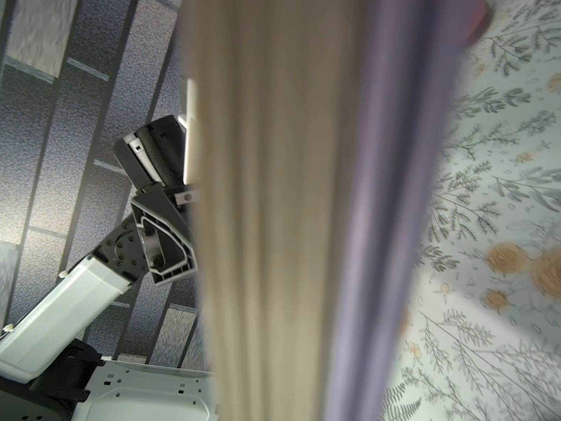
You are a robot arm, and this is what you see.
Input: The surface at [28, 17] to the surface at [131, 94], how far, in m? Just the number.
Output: 0.204
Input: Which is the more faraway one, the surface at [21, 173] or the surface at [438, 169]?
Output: surface at [21, 173]
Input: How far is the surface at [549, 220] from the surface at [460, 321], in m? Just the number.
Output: 0.117
